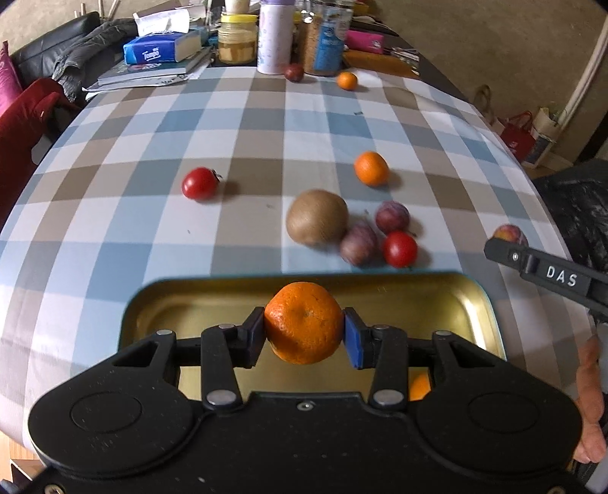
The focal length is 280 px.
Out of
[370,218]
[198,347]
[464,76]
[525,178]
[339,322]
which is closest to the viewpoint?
[198,347]

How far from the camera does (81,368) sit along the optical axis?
172 mm

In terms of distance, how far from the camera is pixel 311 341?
0.123 metres

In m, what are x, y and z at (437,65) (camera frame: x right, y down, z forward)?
(0.839, -1.165, 1.395)

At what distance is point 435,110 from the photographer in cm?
47.6

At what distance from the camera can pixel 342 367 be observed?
209 millimetres

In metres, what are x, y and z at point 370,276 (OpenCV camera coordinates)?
(0.052, 0.023, 0.226)

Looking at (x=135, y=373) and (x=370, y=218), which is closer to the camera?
(x=135, y=373)

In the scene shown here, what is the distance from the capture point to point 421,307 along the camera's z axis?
243mm

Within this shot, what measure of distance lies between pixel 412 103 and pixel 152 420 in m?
0.592

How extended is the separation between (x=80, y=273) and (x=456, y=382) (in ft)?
1.031

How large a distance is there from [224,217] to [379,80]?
17.55 inches

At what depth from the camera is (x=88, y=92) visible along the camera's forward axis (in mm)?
436

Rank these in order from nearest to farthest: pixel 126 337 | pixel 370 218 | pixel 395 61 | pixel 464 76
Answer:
pixel 126 337
pixel 370 218
pixel 395 61
pixel 464 76

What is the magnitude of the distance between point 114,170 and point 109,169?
0.010 meters

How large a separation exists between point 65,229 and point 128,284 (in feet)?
0.437

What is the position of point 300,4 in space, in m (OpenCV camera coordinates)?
(-0.011, -0.445, 0.375)

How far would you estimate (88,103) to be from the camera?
0.402 metres

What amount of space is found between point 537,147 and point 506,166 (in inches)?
82.10

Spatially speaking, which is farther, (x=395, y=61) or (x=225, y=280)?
(x=395, y=61)

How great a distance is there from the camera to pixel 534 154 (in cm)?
172.6

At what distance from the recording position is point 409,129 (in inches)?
16.66

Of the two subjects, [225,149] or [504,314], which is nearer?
[504,314]
